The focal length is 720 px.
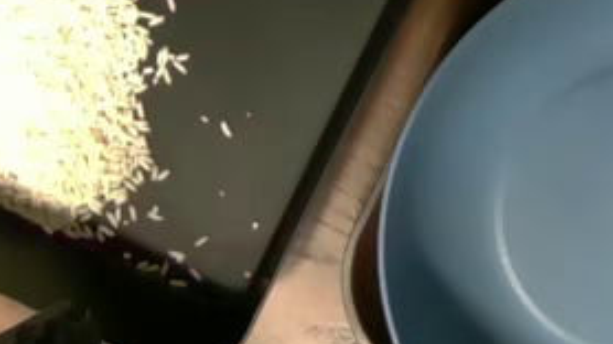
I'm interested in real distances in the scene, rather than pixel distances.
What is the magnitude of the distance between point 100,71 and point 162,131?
0.033 m

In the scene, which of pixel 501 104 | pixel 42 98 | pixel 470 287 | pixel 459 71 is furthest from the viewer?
pixel 42 98

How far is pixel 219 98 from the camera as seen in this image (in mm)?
284

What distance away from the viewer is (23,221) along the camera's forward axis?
30.4 centimetres

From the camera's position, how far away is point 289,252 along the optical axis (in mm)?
294

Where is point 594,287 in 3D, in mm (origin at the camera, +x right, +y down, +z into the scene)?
(113, 46, 273)

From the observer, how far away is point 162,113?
28.9cm

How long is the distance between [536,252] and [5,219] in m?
0.207

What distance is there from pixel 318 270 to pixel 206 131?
70 millimetres

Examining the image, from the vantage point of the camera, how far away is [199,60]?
283 mm

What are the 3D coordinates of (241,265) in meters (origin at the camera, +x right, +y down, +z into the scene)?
(-0.024, 0.036, 0.296)

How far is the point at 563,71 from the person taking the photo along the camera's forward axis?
252 mm

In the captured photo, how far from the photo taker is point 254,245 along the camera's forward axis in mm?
294

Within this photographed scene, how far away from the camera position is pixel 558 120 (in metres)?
0.261

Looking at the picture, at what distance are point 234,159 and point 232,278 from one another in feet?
0.156

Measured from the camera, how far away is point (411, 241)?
0.250 meters

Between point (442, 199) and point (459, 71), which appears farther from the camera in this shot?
point (442, 199)

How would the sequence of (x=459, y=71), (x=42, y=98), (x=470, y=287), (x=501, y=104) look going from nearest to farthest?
1. (x=459, y=71)
2. (x=501, y=104)
3. (x=470, y=287)
4. (x=42, y=98)

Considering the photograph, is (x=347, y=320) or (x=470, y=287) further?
(x=347, y=320)

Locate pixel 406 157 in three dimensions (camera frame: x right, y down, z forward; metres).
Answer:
(0.033, -0.005, 0.233)

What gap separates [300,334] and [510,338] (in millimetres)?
83

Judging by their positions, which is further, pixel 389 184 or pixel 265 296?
pixel 265 296

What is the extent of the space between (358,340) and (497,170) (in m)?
0.086
